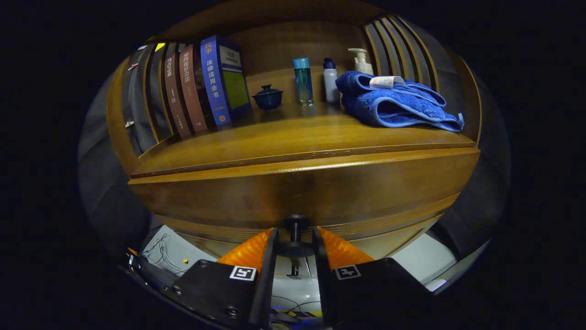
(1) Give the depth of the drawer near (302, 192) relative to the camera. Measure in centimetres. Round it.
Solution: The range from the camera to the drawer near (302, 192) is 11 centimetres.
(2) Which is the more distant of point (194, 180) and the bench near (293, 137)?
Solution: Seen from the camera, of point (194, 180) and the bench near (293, 137) the further one is the bench near (293, 137).
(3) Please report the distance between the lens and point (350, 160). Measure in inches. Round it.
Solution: The z-distance from the camera to point (350, 160) is 4 inches.
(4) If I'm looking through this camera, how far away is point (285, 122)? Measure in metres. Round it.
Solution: Along the camera's viewing axis, point (285, 122) is 0.20 metres out.
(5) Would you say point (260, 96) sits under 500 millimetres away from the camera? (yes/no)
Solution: Yes.
